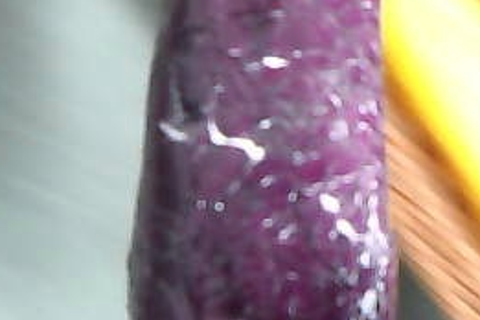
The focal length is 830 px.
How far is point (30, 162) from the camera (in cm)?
26.5
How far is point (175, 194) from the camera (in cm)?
9.6
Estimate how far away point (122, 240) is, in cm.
27.6
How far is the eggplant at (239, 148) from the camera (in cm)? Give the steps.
Physical span: about 2.8 cm
Edge pixels: (144, 148), (383, 148)
Span in pixels = 383 - 144 = 239 px
Depth = focal length * physical span / span in pixels = 830 * 2.8 / 239 = 9.7 cm
